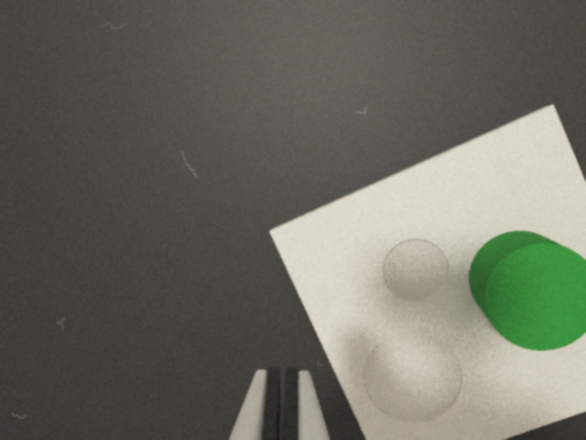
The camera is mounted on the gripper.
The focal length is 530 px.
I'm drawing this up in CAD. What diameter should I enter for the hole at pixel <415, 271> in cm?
2.8 centimetres
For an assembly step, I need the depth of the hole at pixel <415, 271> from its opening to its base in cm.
0.6 centimetres
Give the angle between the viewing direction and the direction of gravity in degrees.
11 degrees
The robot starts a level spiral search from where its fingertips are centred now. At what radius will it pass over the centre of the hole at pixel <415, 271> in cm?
3.9 centimetres
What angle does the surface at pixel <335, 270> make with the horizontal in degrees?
0 degrees
